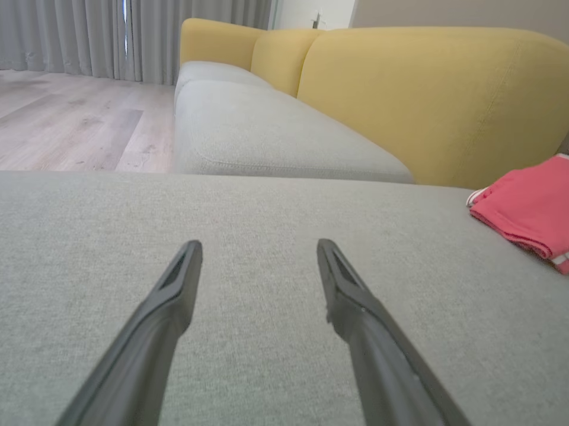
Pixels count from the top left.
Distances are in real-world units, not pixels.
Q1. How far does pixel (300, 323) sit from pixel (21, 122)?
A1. 198.8 cm

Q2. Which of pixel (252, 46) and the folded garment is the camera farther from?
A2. pixel (252, 46)

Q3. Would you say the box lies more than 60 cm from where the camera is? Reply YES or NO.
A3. box not visible

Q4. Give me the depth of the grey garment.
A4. no grey garment in this image

